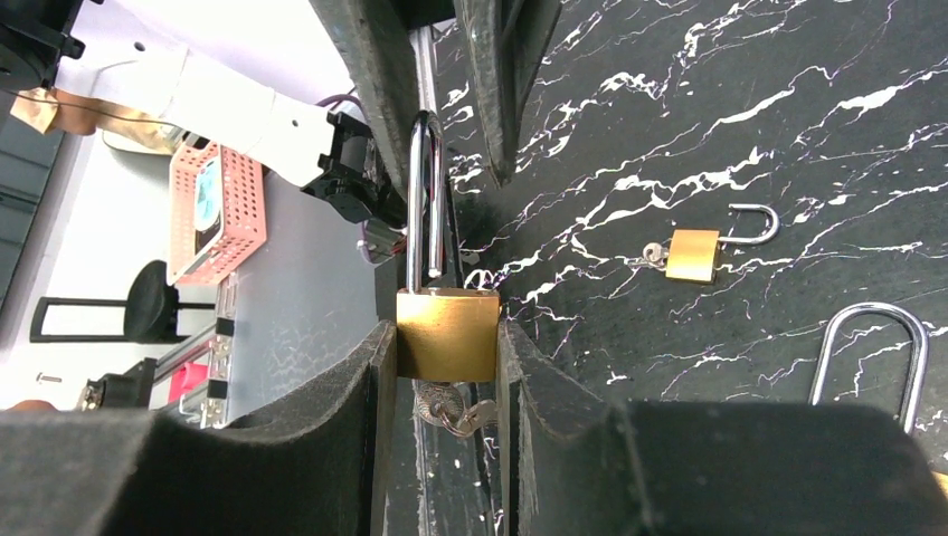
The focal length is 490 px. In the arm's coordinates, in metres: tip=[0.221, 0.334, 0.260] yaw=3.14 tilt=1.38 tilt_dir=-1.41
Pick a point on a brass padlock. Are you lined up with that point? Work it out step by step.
Brass padlock: pixel (448, 317)
Spot straight below the gripper: (449, 330)
Offset right in the picture ≈ 0.008 m
Offset up in the picture ≈ 0.000 m
Picture right, in the arm's axes = (cos(yaw), sin(yaw)) = (cos(3.14), sin(3.14)) = (-1.000, 0.002)
Picture up, in the arm's axes = (-sin(yaw), cos(yaw)) = (-0.002, -1.000)
Move = offset right × picture right + offset up × picture up = 0.008 × (-1.000, 0.002) + 0.000 × (-0.002, -1.000) = (-0.008, 0.000) m
New position = tip + move = (0.221, 0.334) + (-0.008, 0.000) = (0.213, 0.334) m
Distance to move = √((-0.008)² + 0.000²) = 0.008 m
Lined up (within 0.02 m)? 0.008 < 0.02, so yes
